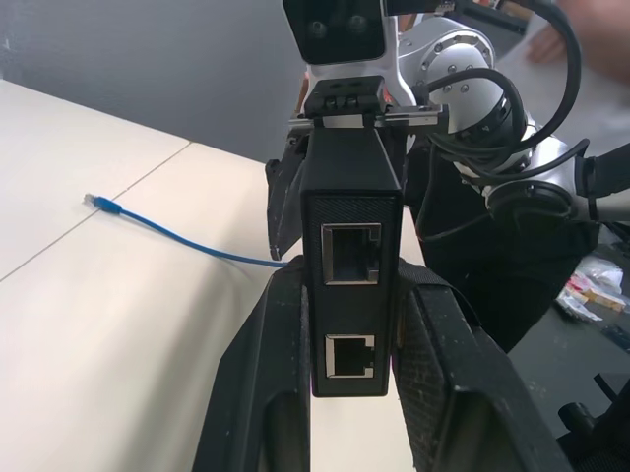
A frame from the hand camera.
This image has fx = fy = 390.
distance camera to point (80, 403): 9.2 in
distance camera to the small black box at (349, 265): 3.2 in
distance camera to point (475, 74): 9.1 in
